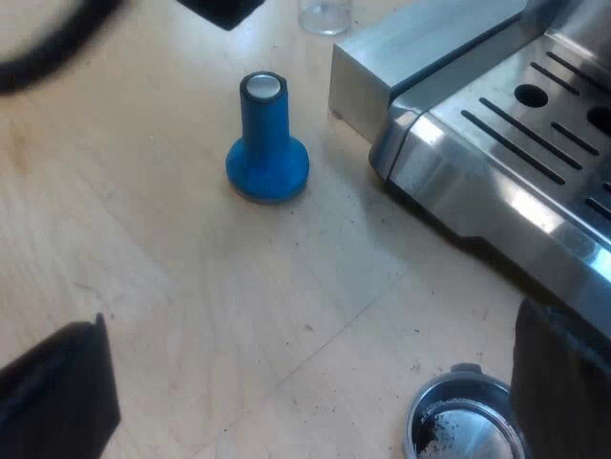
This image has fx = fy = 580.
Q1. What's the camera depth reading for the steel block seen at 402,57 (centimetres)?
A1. 35.4

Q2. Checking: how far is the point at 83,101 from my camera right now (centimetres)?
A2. 39.5

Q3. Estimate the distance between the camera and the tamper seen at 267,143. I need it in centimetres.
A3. 32.5

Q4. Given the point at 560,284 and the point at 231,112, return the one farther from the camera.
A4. point at 231,112

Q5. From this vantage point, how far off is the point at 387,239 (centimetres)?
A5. 34.0

